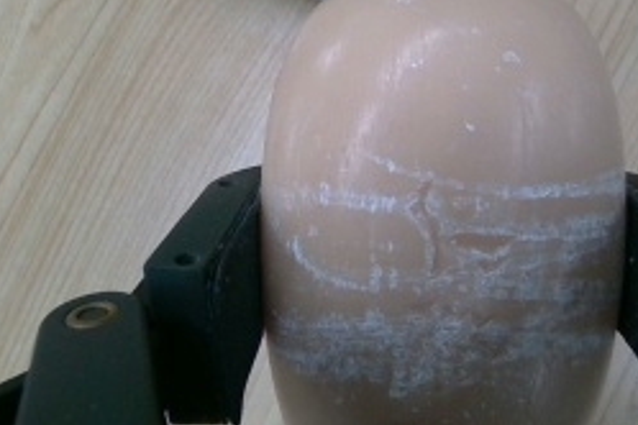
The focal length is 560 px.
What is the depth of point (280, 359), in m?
0.08
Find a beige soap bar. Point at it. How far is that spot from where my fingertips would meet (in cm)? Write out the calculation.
Where the fingertips would meet: at (429, 231), depth ≈ 11.2 cm
Beige soap bar: at (444, 170), depth ≈ 6.5 cm
Forward = object depth - fingertip depth = 6.5 - 11.2 = -4.7 cm
Right of the fingertips ≈ -0.3 cm
Down from the fingertips ≈ -1.0 cm
Distance = √(forward² + right² + down²) = √((-4.7)² + (-0.3)² + (-1.0)²) = 4.8 cm
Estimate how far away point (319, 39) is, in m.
0.07
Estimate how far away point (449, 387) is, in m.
0.07
